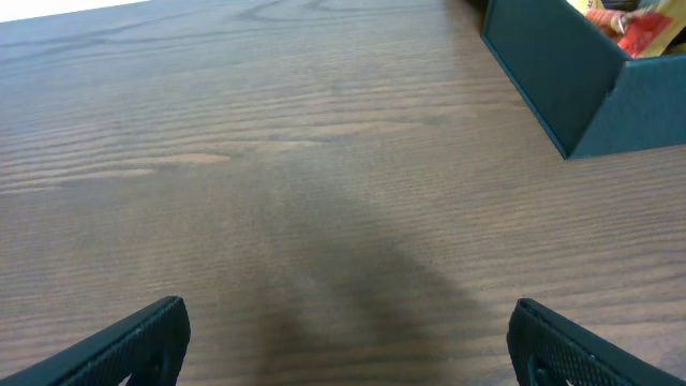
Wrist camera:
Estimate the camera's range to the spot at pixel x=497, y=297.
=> 0.201m
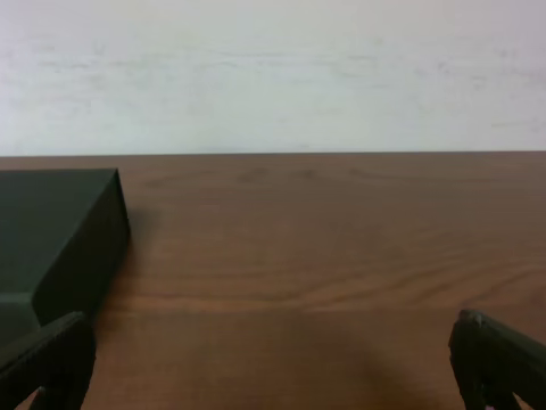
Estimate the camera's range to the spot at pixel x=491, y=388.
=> 0.079m
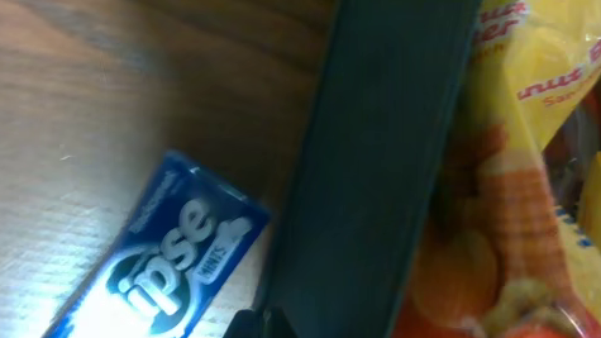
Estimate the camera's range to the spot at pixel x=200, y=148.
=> 0.142m
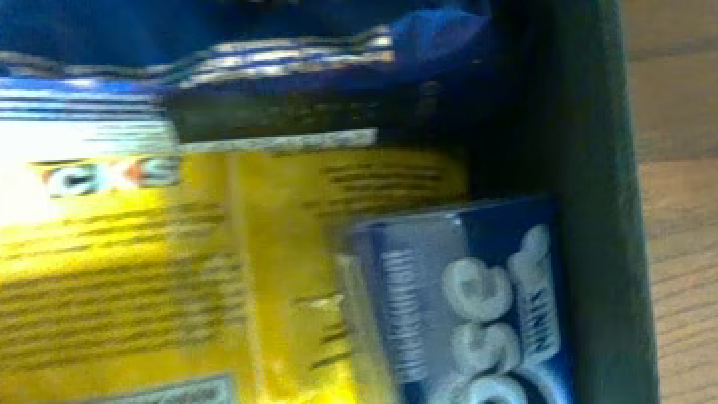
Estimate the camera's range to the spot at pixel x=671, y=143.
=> 0.167m
